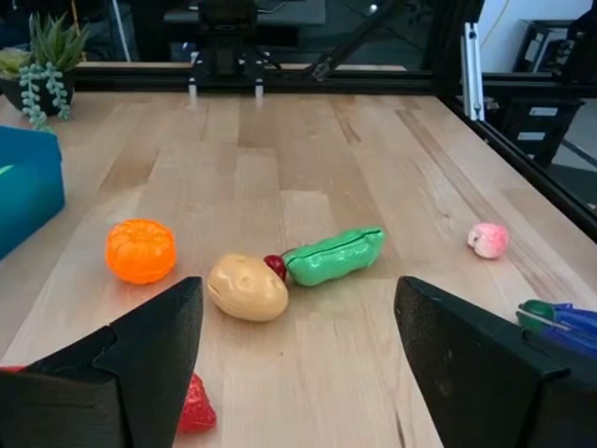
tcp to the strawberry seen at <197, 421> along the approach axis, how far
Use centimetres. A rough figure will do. Approximately 6 cm
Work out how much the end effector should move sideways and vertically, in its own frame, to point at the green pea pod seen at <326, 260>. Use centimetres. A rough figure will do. Right by 4 cm and down by 7 cm
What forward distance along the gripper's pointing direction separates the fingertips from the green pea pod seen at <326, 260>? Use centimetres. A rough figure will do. Approximately 17 cm
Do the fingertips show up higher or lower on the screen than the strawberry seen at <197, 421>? Higher
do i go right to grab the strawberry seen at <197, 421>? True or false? False
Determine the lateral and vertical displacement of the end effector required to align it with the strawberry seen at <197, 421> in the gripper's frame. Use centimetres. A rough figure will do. Left by 4 cm and down by 11 cm
